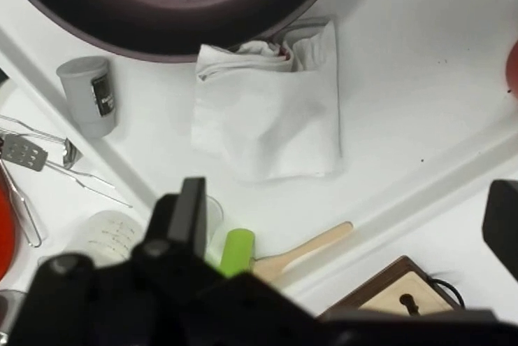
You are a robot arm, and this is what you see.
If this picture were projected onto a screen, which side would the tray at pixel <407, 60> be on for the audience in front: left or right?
right
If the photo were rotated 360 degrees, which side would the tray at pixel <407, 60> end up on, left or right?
right
